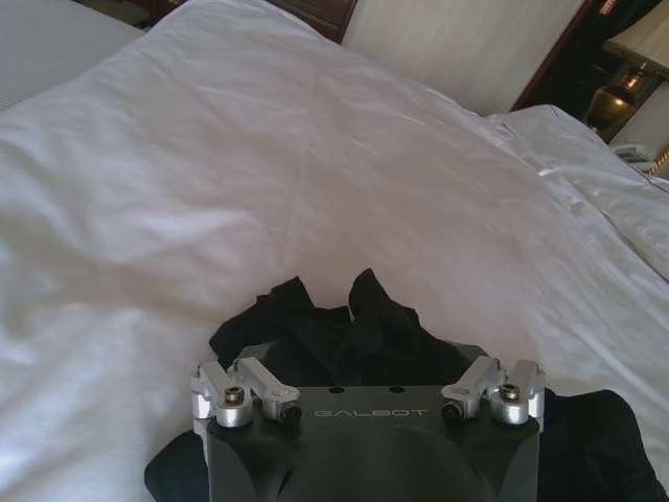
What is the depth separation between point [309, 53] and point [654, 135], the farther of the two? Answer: 1070 millimeters
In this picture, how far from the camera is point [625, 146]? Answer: 1915 millimeters
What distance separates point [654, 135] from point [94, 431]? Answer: 2597 millimeters
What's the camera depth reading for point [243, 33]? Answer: 891 millimeters
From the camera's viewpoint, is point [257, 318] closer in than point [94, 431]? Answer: No
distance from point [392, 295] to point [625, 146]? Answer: 2071 millimeters
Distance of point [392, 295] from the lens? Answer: 402 millimeters
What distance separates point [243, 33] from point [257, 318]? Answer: 828 millimeters
